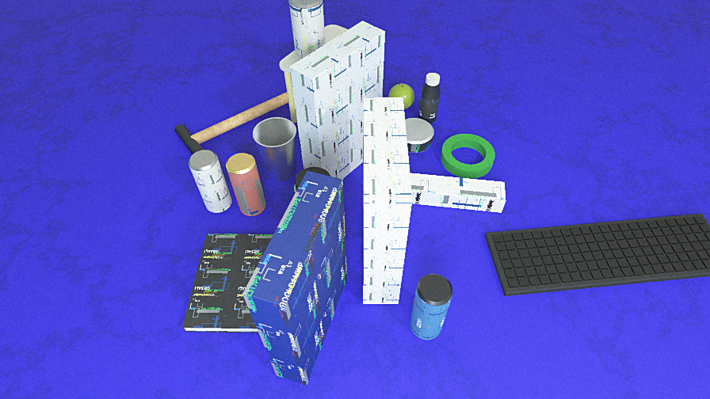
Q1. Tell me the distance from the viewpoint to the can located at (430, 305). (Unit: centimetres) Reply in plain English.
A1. Roughly 68.4cm from the viewpoint.

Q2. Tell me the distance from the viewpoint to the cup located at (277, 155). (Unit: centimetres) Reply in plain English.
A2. Roughly 93.1cm from the viewpoint.

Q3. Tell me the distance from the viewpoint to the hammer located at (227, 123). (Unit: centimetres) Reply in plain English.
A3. Roughly 108.7cm from the viewpoint.

